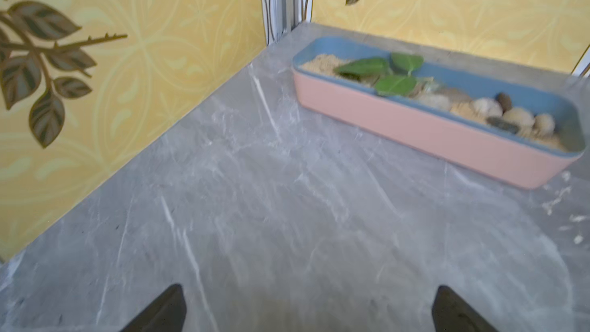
How far away along the pointing direction is the pink-and-blue planter tray at (x=418, y=135) from the gripper fingertips? No need to be exact.
17 cm
Is the target, the pink-and-blue planter tray at (x=418, y=135), left or right of where the fingers are?
right
